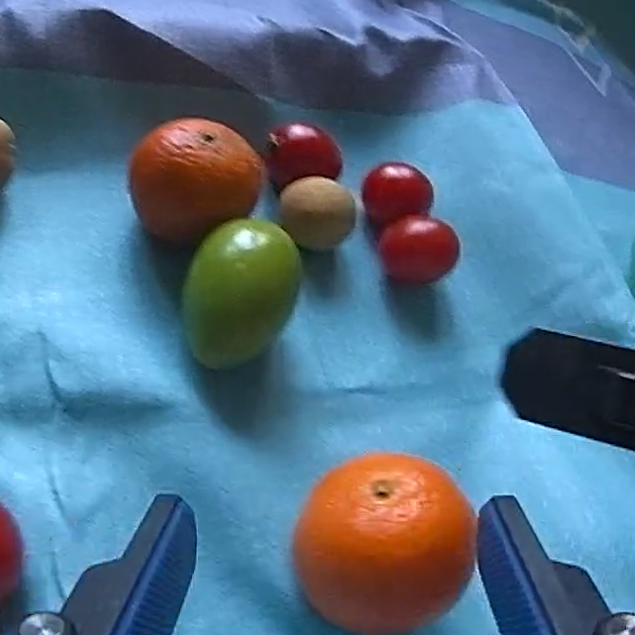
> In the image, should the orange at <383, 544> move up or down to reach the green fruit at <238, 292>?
Up.
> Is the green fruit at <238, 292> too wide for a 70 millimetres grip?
No.
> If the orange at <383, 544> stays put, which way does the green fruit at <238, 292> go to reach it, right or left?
Right.
